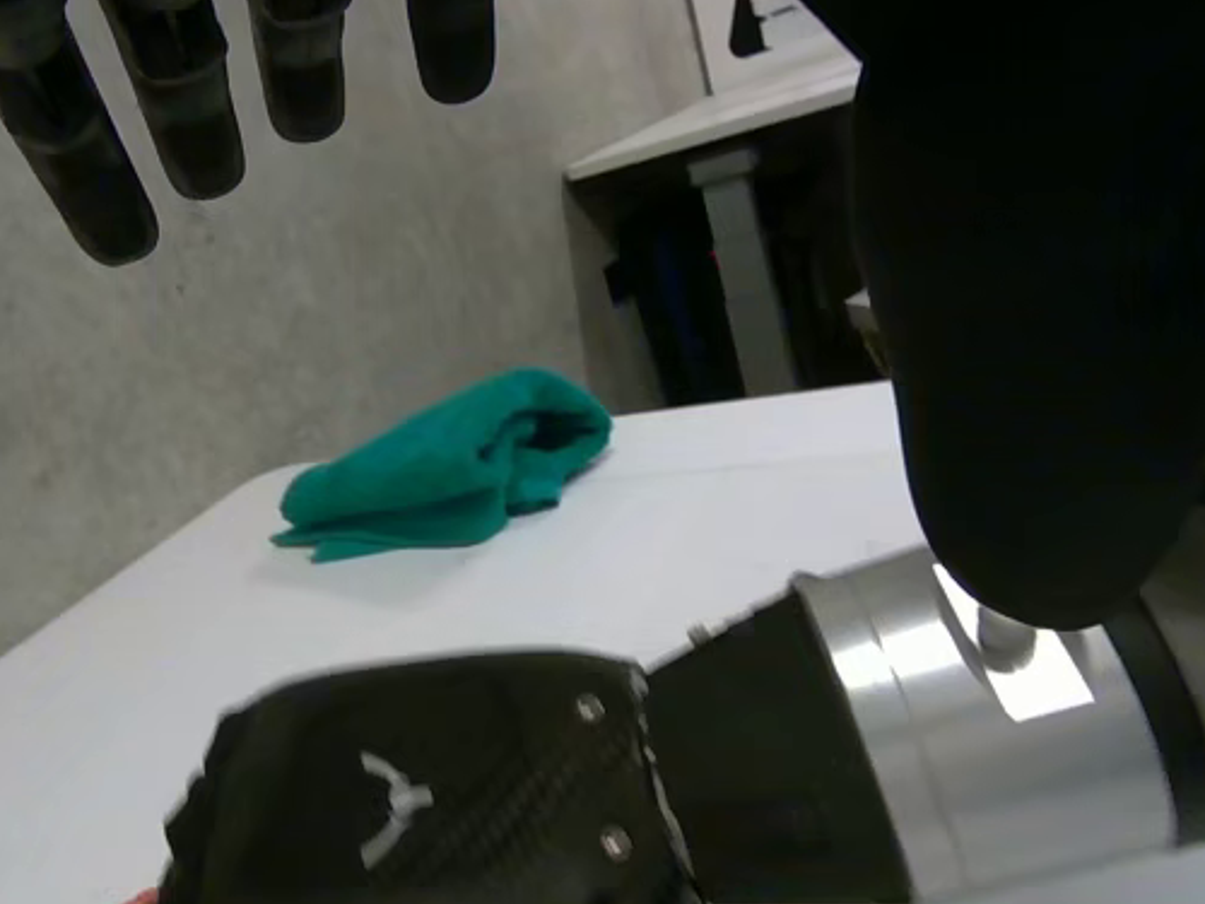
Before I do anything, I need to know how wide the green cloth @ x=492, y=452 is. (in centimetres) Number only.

9.9

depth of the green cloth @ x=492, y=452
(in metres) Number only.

0.638

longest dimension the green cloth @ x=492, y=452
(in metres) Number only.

0.242

